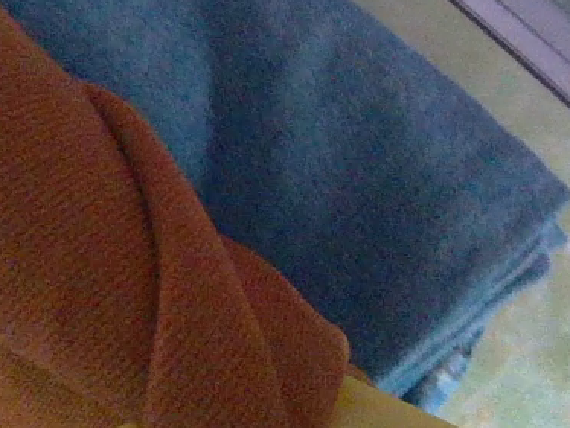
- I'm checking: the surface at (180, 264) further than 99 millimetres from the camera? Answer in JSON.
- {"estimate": false}
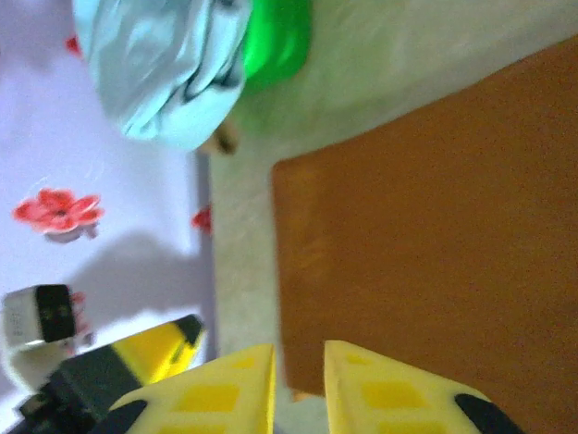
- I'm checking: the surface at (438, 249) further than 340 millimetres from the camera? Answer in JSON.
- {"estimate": false}
